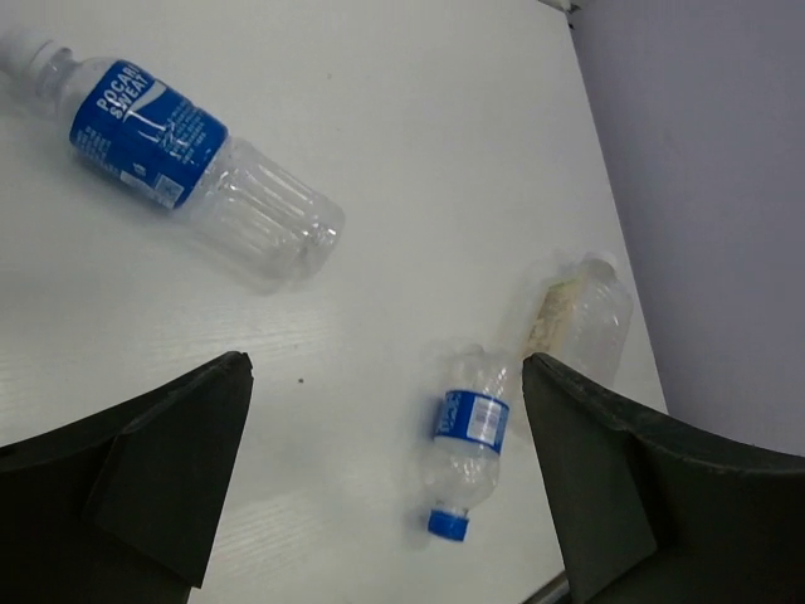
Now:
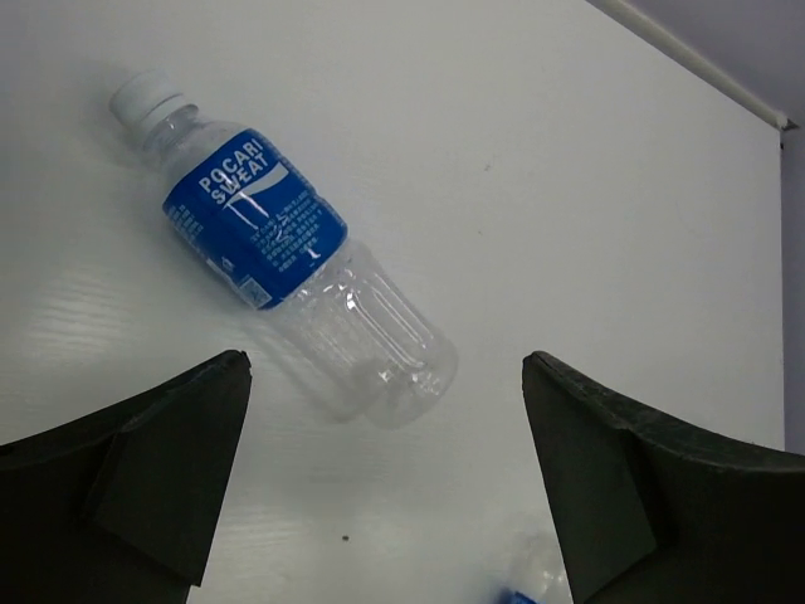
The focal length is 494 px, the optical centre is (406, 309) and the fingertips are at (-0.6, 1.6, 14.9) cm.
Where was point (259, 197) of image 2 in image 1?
[148, 109]
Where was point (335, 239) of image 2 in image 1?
[219, 134]
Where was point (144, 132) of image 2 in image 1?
[32, 79]
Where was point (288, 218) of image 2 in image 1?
[178, 121]
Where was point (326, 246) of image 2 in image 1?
[213, 140]
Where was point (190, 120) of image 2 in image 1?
[68, 61]
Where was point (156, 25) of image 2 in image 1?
out of view
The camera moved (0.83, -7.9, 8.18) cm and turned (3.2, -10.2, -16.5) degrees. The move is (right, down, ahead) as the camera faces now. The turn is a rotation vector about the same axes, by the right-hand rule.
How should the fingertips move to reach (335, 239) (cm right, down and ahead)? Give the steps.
Match in image 1: (219, 134)
Lens distortion: small
Corrected for the turn = (219, 134) rotated by (-3.2, 10.2, 16.5) degrees = (365, 140)
Disparity in y = 140 - 239 = -99 px
Pixels from centre = 140 - 309 = -169 px
Depth = (focal length * move down - pixels from centre * move ahead) / disparity = (494 * (-7.9) - (-169) * 8.18) / (-99) = (-3902.6 - (-1382.42)) / (-99) = -2520.18 / (-99) = 25.5 cm
Right of the camera = (x - centre x) * depth / focal length = (335 - 406) * 25.5 / 494 = -3.7 cm
Down from the camera = (y - centre y) * depth / focal length = (239 - 309) * 25.5 / 494 = -3.6 cm
From the fingertips = (right, down, depth) - fingertips = (-3.7, -3.6, 25.5) - (-0.6, 1.6, 14.9) = (-3.1, -5.2, 10.6) cm
Between the fingers? no
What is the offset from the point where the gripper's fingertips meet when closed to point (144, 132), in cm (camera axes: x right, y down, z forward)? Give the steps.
Match in image 1: (32, 79)
Lens distortion: small
Corrected for the turn = (32, 79) rotated by (-3.2, 10.2, 16.5) degrees = (226, 58)
Disparity in x = 226 - 144 = 82 px
Pixels from centre = 226 - 406 = -180 px
Depth = (focal length * move right - pixels from centre * move ahead) / disparity = (494 * 0.83 - (-180) * 8.18) / 82 = (410.02 - (-1472.4)) / 82 = 1882.42 / 82 = 23.0 cm
Right of the camera ~ -12.4 cm
Down from the camera ~ -8.3 cm
From the fingertips = (right, down, depth) - fingertips = (-12.4, -8.3, 23.0) - (-0.6, 1.6, 14.9) = (-11.8, -9.9, 8.1) cm
Between the fingers? no
